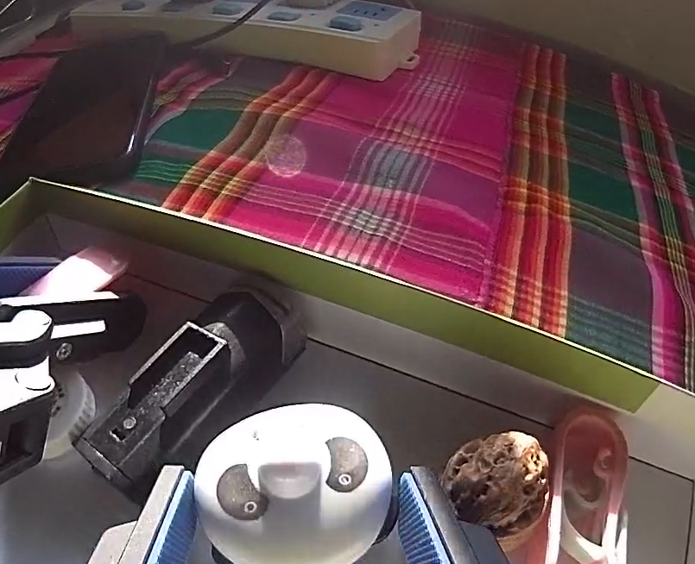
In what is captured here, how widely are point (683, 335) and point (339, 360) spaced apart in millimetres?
132

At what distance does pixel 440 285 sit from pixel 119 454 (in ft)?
0.383

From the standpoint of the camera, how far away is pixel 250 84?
27.8 cm

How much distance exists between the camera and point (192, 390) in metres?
0.122

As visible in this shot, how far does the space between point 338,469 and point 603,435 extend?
2.75 inches

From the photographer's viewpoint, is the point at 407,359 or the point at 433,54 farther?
the point at 433,54

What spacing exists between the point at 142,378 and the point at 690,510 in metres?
0.161

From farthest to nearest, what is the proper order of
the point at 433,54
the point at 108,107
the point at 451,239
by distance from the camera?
the point at 433,54, the point at 108,107, the point at 451,239

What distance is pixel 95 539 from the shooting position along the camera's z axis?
0.368 ft

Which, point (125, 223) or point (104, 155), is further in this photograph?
point (104, 155)

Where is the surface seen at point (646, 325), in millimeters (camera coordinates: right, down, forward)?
(112, 13, 176)

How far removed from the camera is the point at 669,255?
20.8 centimetres

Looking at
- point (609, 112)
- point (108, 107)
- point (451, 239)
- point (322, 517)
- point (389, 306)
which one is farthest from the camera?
point (609, 112)

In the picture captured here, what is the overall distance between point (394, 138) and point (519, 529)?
18.8 centimetres

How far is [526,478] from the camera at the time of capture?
0.106m

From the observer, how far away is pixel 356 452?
0.112 meters

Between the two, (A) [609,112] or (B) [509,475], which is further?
(A) [609,112]

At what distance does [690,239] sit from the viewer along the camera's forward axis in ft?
0.719

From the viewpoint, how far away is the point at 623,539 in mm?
106

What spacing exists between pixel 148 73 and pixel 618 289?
0.259m

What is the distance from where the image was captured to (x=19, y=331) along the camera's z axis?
95mm

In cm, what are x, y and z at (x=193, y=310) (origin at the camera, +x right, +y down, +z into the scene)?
(-4.8, 0.9, 16.3)

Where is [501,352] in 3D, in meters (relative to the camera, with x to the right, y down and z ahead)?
(0.039, 0.017, 0.131)
